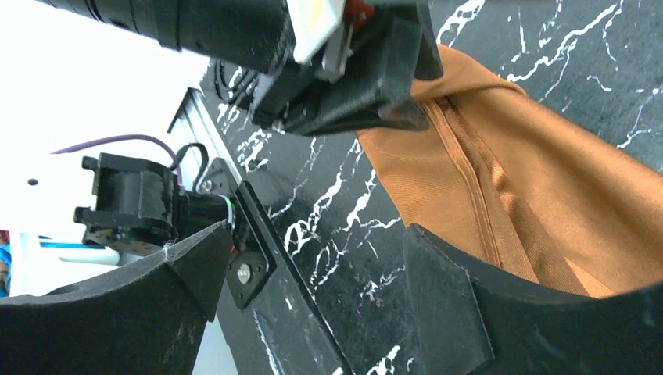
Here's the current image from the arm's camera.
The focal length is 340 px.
Query: Say whether the cloth at (523, 191) is left of the gripper.
Result: No.
Query: How far is the cloth at (523, 191) beyond where the jaws currently end, along the gripper axis? Reply in plain English.
Result: Counting only the direction the gripper points, the cloth at (523, 191) is ahead of the jaw tips by 3.0 cm.
